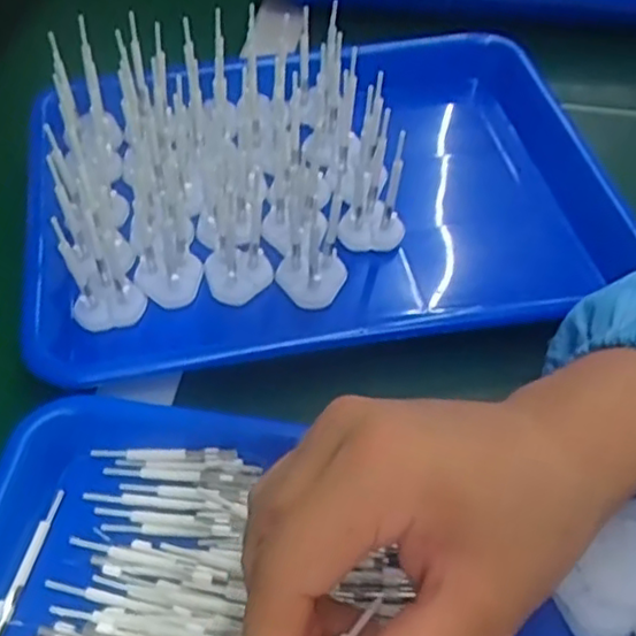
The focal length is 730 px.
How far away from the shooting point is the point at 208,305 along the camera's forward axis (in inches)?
15.67

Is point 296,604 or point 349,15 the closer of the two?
point 296,604

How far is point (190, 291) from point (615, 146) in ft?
1.084

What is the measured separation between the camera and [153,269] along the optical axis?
1.298ft

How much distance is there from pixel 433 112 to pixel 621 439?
34.2 cm

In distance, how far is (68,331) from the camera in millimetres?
388

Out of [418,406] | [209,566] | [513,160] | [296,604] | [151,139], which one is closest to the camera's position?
[296,604]

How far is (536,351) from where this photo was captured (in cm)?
38.3

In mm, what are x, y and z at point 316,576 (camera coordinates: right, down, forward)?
(-1, 71, 199)

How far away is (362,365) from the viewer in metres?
0.380

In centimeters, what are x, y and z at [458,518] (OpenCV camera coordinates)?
(3.9, 5.7, 20.8)

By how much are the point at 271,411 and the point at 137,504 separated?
9.1 cm

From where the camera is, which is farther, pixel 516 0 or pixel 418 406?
pixel 516 0

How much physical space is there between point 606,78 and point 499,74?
8.7cm

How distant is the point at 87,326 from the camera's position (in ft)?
1.247

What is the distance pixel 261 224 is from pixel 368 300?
78 millimetres

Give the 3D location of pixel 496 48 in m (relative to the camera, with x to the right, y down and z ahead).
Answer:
(0.123, -0.187, 0.536)

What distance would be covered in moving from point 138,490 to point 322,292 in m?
0.147

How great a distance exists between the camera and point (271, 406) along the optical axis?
1.260 feet

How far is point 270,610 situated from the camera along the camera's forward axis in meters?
0.199

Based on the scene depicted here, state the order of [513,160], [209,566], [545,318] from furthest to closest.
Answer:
[513,160] → [545,318] → [209,566]

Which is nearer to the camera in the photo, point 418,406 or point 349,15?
point 418,406

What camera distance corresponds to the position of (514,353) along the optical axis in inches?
15.13
